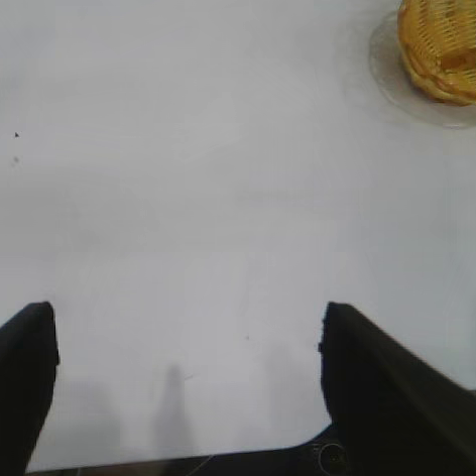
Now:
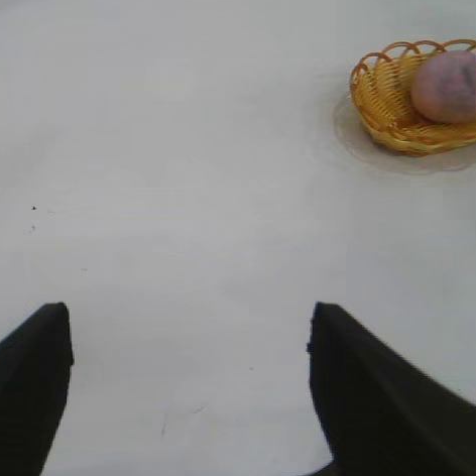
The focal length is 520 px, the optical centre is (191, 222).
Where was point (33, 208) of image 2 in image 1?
[16, 135]
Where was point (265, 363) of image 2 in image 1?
[263, 338]
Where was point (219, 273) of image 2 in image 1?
[222, 233]
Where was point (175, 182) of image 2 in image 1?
[181, 115]
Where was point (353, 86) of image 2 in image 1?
[402, 13]
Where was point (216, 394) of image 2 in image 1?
[209, 368]
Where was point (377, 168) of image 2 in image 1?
[410, 117]
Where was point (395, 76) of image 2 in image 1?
[450, 1]
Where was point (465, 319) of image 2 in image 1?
[475, 303]
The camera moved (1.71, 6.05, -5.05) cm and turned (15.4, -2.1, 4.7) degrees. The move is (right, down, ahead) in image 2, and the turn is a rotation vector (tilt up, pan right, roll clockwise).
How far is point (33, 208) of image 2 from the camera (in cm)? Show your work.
Match in image 1: (16, 135)
Lens distortion: small
Without the rotation = (16, 135) rotated by (-15.4, 2.1, -4.7) degrees = (37, 289)
Disparity in y = 289 - 208 = 81 px
Pixels from centre = 289 - 222 = 67 px
Depth = (focal length * move down - pixels from centre * move ahead) / disparity = (520 * 6.05 - 67 * (-5.05)) / 81 = (3146 - (-338.35)) / 81 = 3484.35 / 81 = 43.0 cm
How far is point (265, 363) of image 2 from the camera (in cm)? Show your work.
Match in image 1: (263, 338)
Lens distortion: small
Without the rotation = (263, 338) rotated by (-15.4, 2.1, -4.7) degrees = (308, 491)
Disparity in y = 491 - 363 = 128 px
Pixels from centre = 491 - 222 = 269 px
Depth = (focal length * move down - pixels from centre * move ahead) / disparity = (520 * 6.05 - 269 * (-5.05)) / 128 = (3146 - (-1358.45)) / 128 = 4504.45 / 128 = 35.2 cm
